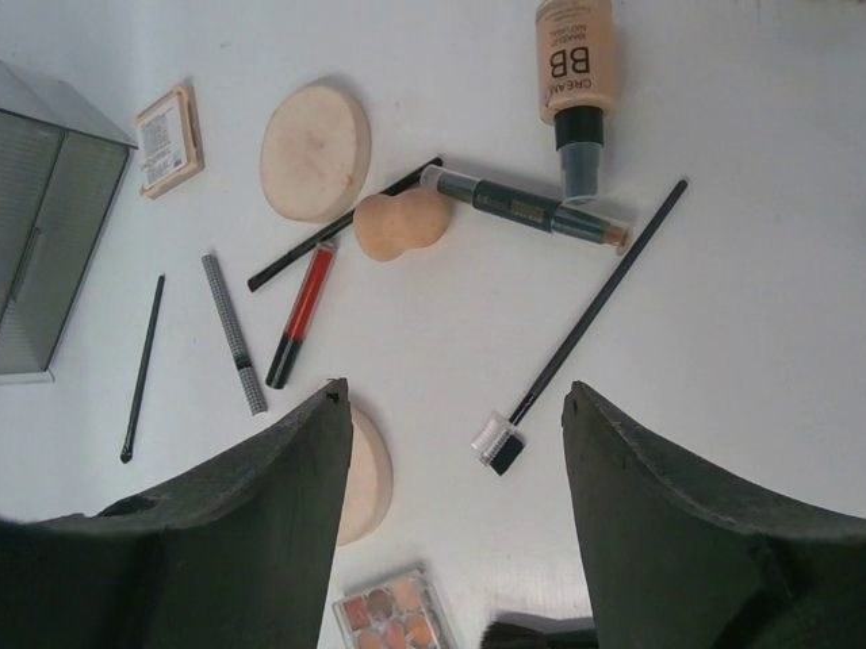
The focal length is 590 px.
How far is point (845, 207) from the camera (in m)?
0.239
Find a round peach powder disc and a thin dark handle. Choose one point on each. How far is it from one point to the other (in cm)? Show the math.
Round peach powder disc: pixel (317, 138), depth ≈ 37.5 cm
Thin dark handle: pixel (552, 368), depth ≈ 30.0 cm
Gap in the image plane ≈ 20.0 cm
Depth gap = 37.5 - 30.0 = 7.5 cm
Distance = √(gap in the image plane² + depth gap²) = √(20.0² + 7.5²) = 21.4 cm
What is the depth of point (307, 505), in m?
0.105
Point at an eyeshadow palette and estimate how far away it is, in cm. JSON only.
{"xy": [389, 615], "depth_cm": 34.7}
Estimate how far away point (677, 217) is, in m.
0.273
